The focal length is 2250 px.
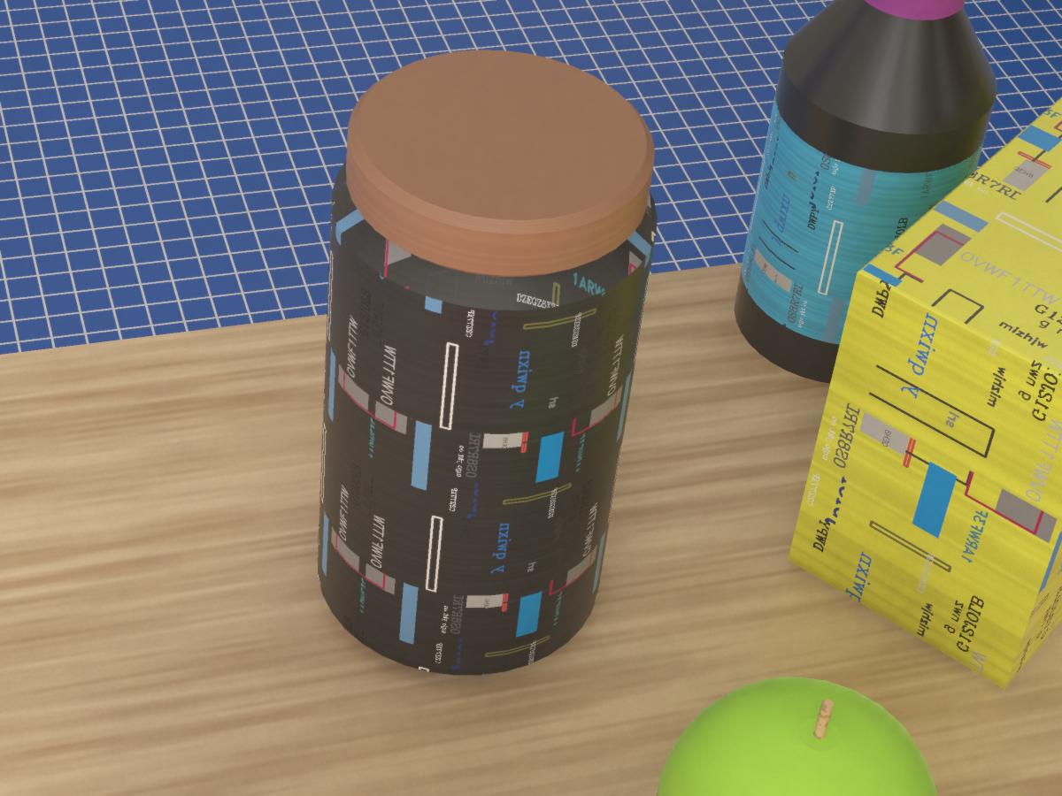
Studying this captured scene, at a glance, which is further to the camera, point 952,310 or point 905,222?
point 905,222

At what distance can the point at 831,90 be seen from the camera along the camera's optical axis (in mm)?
595

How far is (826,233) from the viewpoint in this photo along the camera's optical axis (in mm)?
617

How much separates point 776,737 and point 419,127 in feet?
0.493

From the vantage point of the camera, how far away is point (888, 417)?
546 millimetres

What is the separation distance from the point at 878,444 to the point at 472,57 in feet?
0.461

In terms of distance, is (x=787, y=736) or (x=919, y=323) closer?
(x=787, y=736)

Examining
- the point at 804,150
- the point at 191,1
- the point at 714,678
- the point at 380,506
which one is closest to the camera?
the point at 380,506

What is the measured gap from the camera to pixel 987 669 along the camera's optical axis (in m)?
0.567

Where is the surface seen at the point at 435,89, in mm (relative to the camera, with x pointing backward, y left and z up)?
(-492, 21, 67)

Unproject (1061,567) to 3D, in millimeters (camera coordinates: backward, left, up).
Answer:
(-551, -130, -41)

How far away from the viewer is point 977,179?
56.0 centimetres

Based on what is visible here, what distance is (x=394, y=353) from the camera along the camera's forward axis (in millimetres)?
486

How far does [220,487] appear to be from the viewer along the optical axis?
59.6 centimetres

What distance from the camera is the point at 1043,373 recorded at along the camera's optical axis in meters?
0.509

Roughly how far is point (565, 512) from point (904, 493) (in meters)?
0.091

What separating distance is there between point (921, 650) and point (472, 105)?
191 mm
